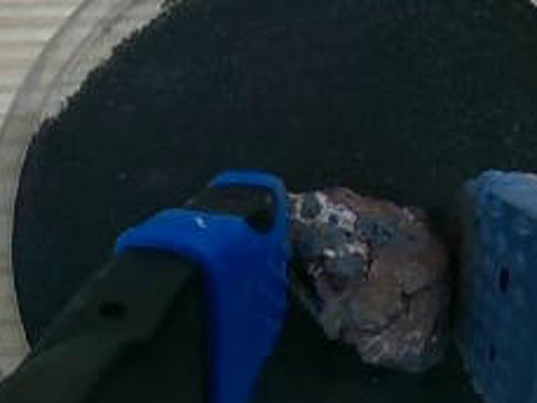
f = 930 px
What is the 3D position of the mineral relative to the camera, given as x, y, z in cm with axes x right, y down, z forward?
(1.2, 0.9, 13.9)

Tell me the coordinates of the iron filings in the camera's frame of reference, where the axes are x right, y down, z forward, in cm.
(0.2, -2.0, 12.5)

